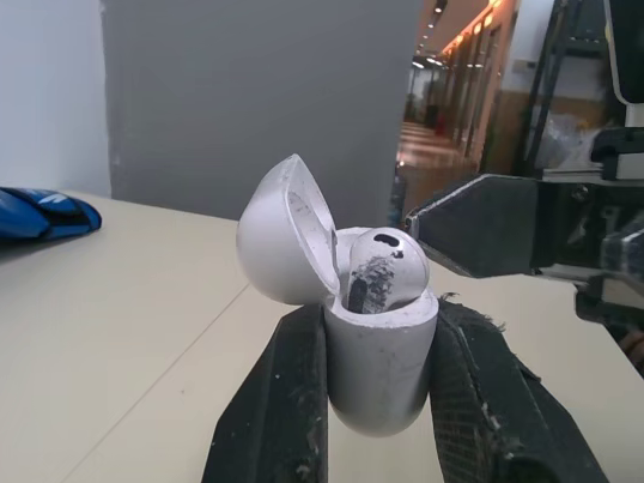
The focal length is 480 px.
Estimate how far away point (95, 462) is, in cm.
25.3
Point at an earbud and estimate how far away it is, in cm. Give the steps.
Pixel: (389, 272)
Opposite edges: (386, 310), (392, 228)
Span in the image = √((392 − 386)² + (310 − 228)²) = 82 px
Real span ≈ 1.5 cm
Distance = focal length × real span ÷ span in the image = 480 × 1.5 ÷ 82 = 8.8 cm
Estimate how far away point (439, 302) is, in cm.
8.8
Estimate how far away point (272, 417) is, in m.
0.06
